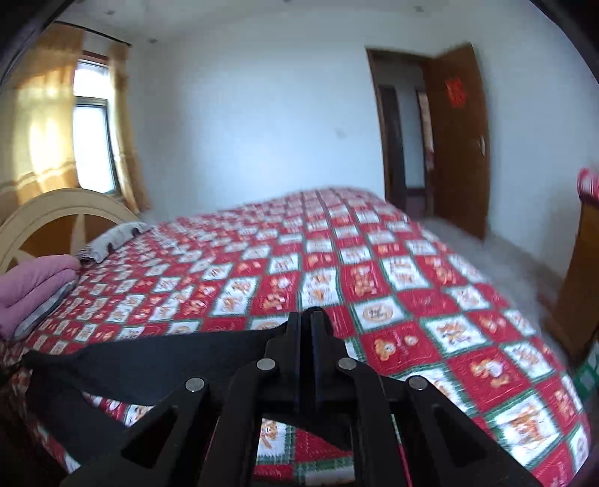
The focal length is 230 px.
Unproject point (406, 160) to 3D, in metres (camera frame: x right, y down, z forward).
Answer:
(1.881, -1.738, 3.561)

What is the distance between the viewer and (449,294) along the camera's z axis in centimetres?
38.2

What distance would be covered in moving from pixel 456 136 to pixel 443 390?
102.13 inches

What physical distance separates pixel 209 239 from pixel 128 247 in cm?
65.6

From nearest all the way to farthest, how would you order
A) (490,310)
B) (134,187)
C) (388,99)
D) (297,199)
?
(490,310) < (297,199) < (134,187) < (388,99)

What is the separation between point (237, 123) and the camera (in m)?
1.991

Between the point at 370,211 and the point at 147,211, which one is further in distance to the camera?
the point at 147,211

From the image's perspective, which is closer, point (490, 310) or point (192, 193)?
point (490, 310)

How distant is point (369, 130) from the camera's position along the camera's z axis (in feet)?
6.835

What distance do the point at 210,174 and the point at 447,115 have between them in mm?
2684

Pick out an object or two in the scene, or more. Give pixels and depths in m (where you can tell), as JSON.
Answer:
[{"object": "bedspread", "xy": [374, 262], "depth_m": 0.555}, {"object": "curtained window", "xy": [90, 127]}, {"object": "headboard", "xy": [56, 214]}, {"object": "pants", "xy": [157, 356]}, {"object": "pink blanket", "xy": [34, 285]}]

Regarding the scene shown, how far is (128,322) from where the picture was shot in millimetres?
464

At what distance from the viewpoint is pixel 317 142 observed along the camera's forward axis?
2131mm

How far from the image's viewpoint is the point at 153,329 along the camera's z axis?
438mm

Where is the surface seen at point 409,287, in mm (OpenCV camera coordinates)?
(222, 61, 432)

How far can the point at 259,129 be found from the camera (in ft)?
6.683

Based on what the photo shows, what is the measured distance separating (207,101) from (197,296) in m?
2.271

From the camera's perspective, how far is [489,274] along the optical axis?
1.361m
